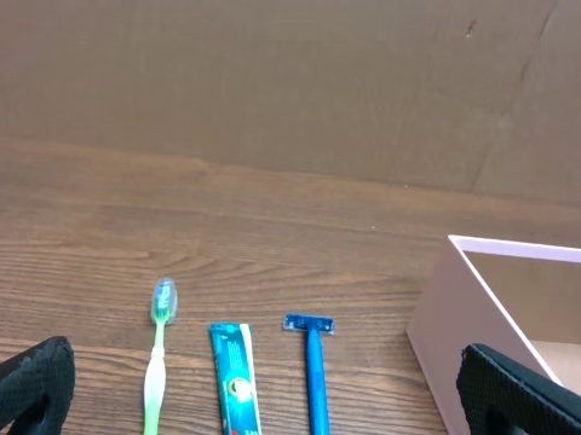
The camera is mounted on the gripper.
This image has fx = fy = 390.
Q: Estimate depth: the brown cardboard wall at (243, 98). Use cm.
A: 55.8 cm
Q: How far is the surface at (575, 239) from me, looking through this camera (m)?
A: 0.571 m
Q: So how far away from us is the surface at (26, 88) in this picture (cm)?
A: 52.8 cm
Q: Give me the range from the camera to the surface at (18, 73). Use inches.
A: 20.4 in
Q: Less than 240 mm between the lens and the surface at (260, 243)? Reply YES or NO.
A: NO
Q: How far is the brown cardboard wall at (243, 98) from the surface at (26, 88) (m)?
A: 0.305 m
